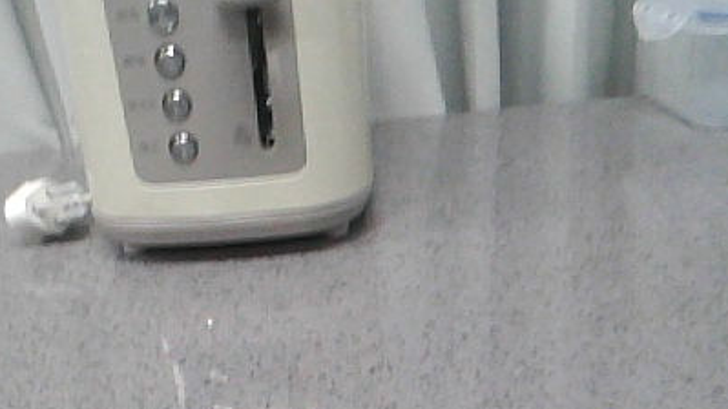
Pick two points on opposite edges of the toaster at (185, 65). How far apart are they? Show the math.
Actual size ≈ 13.8 cm
Opposite edges: (71, 73), (362, 55)
Apparent size = √((362 − 71)² + (73 − 55)²) = 292 px
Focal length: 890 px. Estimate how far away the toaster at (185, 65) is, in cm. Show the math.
Distance = focal length × actual size / apparent size = 890 × 13.8 / 292 = 42.1 cm
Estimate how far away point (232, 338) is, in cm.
38.3
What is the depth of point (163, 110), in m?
0.420
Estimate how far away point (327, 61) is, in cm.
41.8
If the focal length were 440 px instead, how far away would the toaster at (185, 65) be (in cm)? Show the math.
Distance = focal length × actual size / apparent size = 440 × 13.8 / 292 = 20.8 cm
